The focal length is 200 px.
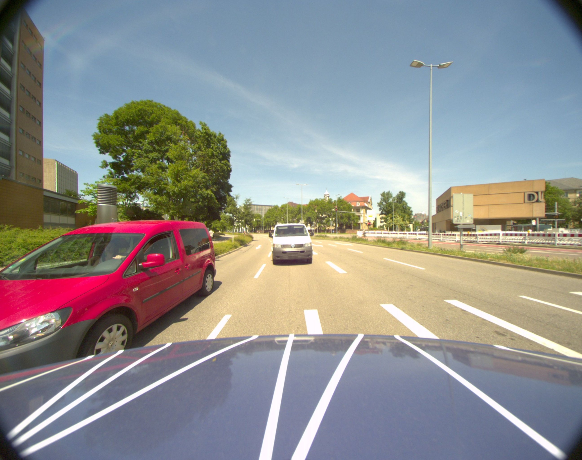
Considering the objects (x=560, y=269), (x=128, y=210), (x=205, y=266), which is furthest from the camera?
(x=128, y=210)

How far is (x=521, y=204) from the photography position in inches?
1025

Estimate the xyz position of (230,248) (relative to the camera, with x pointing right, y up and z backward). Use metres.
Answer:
(-4.98, -1.29, -16.41)

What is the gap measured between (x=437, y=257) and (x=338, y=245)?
35.6 feet

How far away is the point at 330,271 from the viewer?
26.5ft

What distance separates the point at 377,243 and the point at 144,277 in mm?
21281

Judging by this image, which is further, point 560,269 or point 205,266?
point 560,269

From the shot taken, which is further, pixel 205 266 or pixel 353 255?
pixel 353 255

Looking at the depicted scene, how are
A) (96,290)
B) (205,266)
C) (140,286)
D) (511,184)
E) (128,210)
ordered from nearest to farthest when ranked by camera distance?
(96,290) < (140,286) < (205,266) < (511,184) < (128,210)

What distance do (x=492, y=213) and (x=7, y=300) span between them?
39192mm

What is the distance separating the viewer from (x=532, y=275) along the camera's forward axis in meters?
6.58

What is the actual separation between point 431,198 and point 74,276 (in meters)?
16.2

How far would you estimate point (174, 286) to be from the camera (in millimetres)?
3569

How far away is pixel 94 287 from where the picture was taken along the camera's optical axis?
7.94ft

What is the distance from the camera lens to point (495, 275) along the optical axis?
6659 millimetres

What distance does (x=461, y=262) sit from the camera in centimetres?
924

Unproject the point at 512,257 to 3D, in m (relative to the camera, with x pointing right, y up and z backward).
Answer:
(8.47, -0.97, -7.87)

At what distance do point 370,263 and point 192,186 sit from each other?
8881 mm

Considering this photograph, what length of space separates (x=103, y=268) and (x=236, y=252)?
13.4 metres

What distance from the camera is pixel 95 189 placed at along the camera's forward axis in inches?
605

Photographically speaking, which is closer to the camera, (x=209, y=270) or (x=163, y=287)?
(x=163, y=287)

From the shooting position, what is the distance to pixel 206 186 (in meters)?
27.5

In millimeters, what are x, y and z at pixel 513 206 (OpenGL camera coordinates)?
(28640, 3355, -26411)
